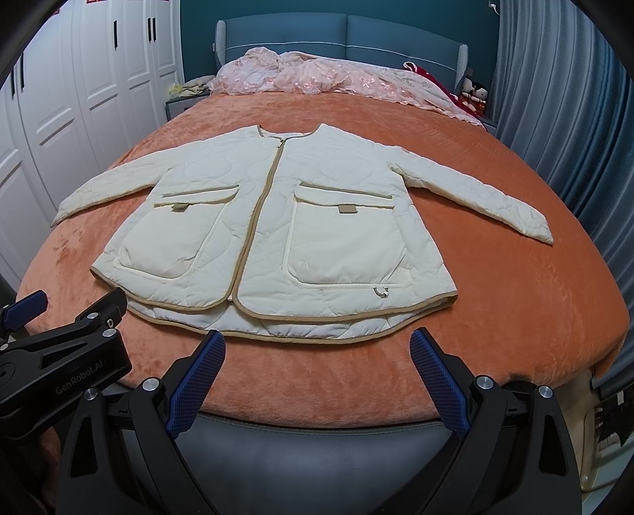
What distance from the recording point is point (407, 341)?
25.2 cm

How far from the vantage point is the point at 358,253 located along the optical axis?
0.30m

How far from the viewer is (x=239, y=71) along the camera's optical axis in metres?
1.11

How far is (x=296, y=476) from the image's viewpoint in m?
0.17

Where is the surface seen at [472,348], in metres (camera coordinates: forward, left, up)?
(0.243, -0.187, -0.098)

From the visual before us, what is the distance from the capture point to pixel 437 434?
0.634ft

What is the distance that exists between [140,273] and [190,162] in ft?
1.05

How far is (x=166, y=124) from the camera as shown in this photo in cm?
78.9

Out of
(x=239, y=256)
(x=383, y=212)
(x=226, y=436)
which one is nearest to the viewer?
(x=226, y=436)

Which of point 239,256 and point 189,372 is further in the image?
point 239,256

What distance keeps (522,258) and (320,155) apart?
1.554ft

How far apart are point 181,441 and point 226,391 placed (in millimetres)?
85

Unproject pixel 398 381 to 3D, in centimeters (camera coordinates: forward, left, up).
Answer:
(22.8, -8.5, -12.0)

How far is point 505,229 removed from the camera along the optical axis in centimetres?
41.1

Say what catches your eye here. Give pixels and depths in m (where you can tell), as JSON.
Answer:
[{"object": "orange bedspread", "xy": [515, 309], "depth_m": 0.279}, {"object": "blue headboard", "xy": [337, 35]}, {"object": "cream quilted jacket", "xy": [277, 221], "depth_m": 0.346}, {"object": "pink crumpled cover", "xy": [317, 79], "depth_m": 1.101}]

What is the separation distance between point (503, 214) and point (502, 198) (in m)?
0.09

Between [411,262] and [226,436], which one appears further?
[411,262]

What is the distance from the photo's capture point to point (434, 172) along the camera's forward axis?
0.48m
